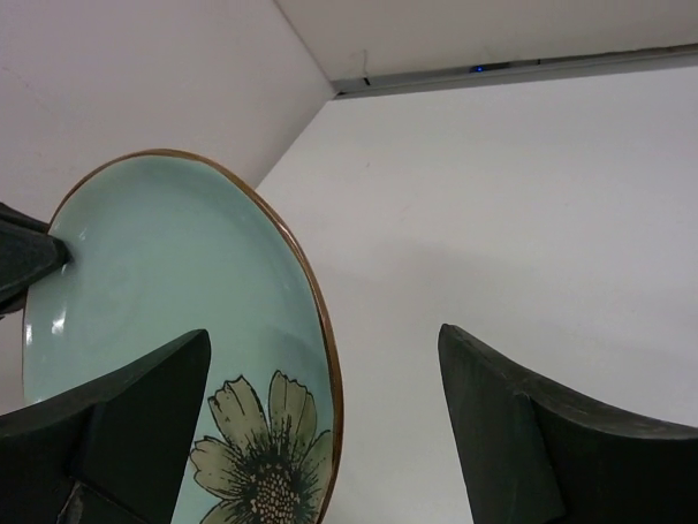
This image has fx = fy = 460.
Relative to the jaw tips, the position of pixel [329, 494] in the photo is lower.
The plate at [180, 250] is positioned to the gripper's left.
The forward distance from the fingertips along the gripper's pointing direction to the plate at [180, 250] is 0.058 metres.
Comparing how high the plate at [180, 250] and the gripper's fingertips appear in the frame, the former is higher.
